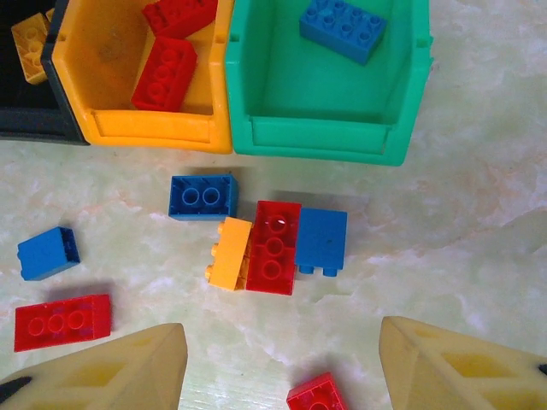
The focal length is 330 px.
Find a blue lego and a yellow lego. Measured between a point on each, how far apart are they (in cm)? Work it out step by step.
Blue lego: pixel (344, 27), depth ≈ 26.4 cm
Yellow lego: pixel (229, 253), depth ≈ 22.7 cm
Offset in the image plane ≈ 19.5 cm
Depth offset = 26.4 - 22.7 = 3.7 cm
Distance = √(offset in the image plane² + depth offset²) = √(19.5² + 3.7²) = 19.8 cm
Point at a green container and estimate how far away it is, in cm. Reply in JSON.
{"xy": [325, 137], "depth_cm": 22.8}
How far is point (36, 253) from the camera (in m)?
0.265
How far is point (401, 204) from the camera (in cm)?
25.0
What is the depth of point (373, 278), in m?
0.241
